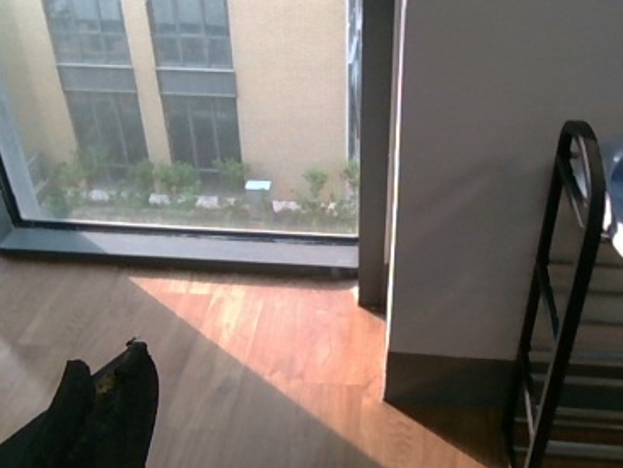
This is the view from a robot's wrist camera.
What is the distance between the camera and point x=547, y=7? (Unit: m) Approx. 0.62 m
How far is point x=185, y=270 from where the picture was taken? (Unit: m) Approx. 1.36 m
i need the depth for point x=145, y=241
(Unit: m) Approx. 1.43 m
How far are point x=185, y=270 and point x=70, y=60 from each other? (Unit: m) Approx. 0.45 m
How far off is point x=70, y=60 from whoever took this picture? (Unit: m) Approx. 1.30 m
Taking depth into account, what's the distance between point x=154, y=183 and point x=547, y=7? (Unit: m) Approx. 0.98 m
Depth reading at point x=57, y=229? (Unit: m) Approx. 1.51 m
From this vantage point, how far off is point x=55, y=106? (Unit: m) Approx. 1.37 m
